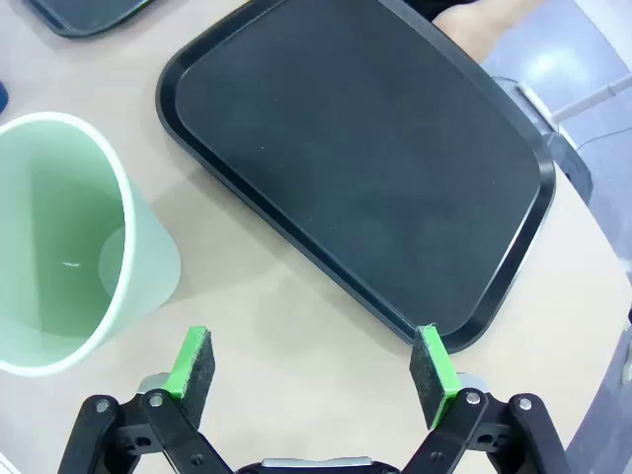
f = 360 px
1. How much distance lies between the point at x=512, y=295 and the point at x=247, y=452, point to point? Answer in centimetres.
That's roughly 27.3 centimetres.
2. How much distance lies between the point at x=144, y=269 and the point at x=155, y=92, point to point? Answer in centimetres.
That's roughly 20.9 centimetres.
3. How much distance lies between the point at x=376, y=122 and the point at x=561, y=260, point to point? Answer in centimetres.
That's roughly 24.9 centimetres.
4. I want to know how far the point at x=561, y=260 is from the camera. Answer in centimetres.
I'd say 32.5 centimetres.
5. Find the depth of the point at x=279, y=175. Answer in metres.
The depth is 0.266 metres.
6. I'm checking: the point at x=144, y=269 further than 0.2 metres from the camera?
no
